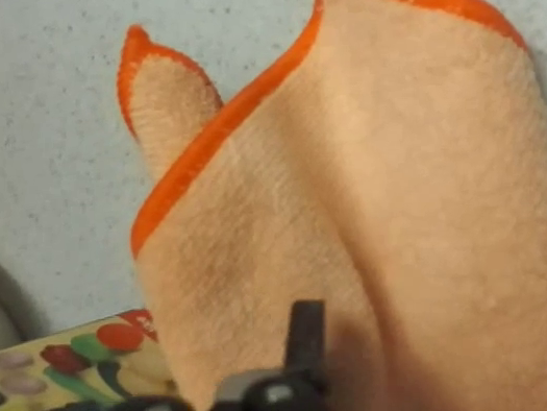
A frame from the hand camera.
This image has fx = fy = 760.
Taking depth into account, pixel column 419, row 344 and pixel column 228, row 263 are 0.048 meters apart.
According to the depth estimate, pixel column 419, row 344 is 0.171 meters from the camera.
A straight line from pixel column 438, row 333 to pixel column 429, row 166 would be 0.039 meters long.
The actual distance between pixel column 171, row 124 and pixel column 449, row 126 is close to 0.068 meters.
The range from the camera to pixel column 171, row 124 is 0.193 meters.
